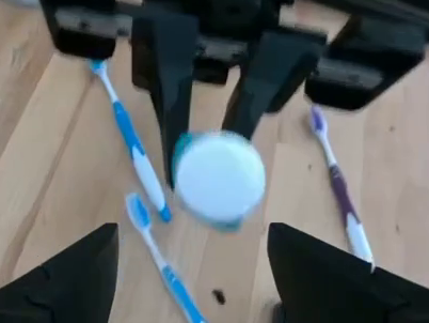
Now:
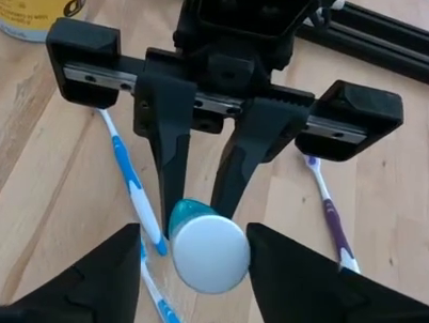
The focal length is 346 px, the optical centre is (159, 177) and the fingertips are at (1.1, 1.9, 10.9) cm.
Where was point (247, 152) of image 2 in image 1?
[254, 94]
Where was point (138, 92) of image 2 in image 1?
[135, 37]
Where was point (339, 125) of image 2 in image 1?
[353, 68]
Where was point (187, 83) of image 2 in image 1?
[188, 18]
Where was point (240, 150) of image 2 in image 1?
[247, 93]
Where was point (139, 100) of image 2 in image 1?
[137, 45]
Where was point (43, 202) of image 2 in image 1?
[42, 171]
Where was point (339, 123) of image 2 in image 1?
[353, 65]
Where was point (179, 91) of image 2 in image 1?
[180, 28]
